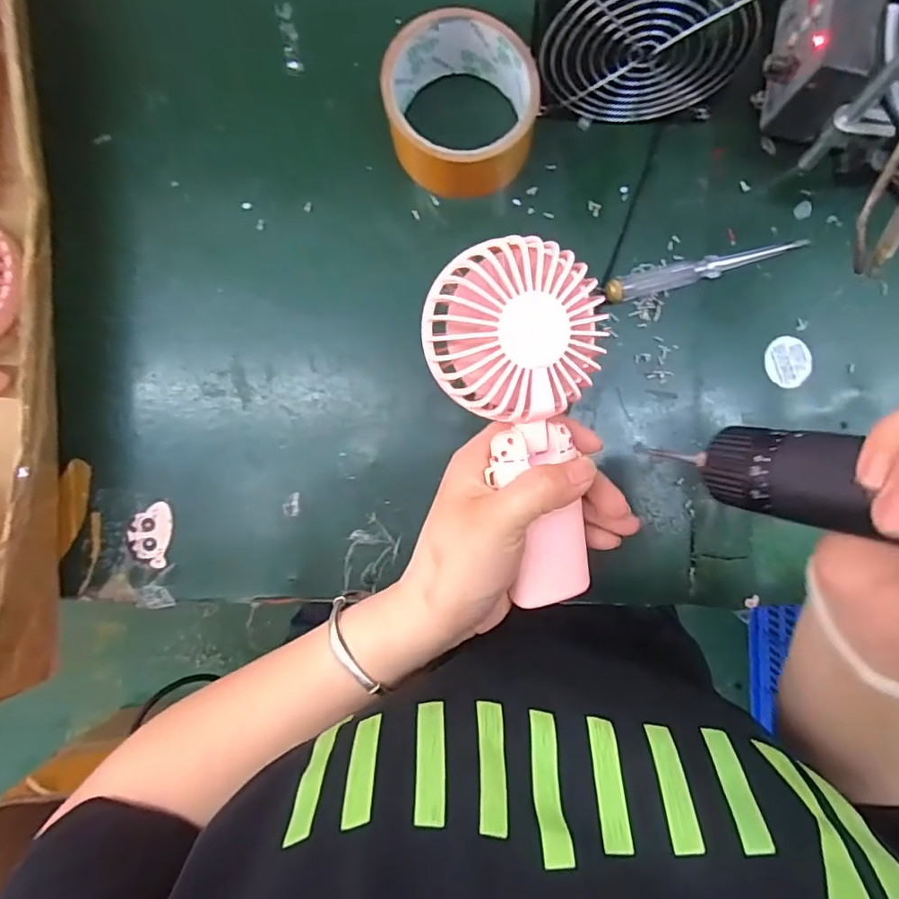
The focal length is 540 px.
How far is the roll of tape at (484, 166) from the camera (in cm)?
32.8
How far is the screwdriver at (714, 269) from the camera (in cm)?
35.2
